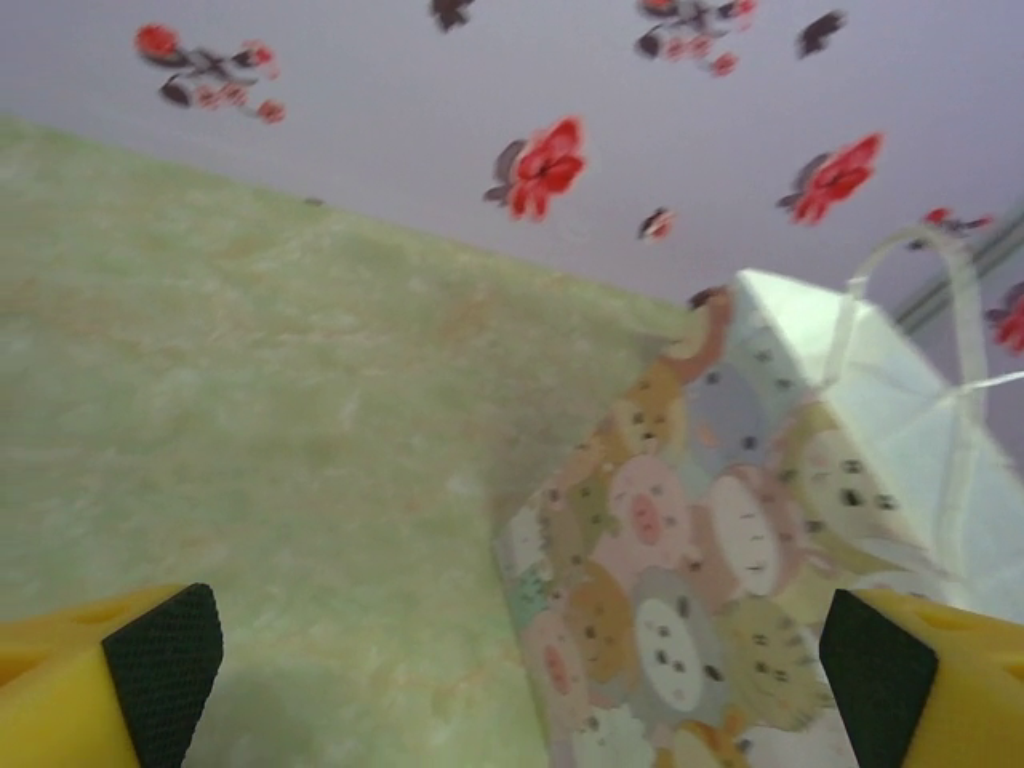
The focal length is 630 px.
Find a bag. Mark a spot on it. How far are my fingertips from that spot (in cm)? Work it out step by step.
Where the fingertips would meet: pixel (519, 580), depth ≈ 9.5 cm
Bag: pixel (791, 460), depth ≈ 25.0 cm
Forward = object depth - fingertip depth = 25.0 - 9.5 = 15.5 cm
Right of the fingertips ≈ 11.0 cm
Down from the fingertips ≈ 0.1 cm
Total distance = sqrt(forward^2 + right^2 + down^2) = sqrt(15.5^2 + 11.0^2 + 0.1^2) = 19.0 cm
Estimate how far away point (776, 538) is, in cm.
25.2
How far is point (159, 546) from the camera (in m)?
0.358
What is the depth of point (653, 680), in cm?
30.4
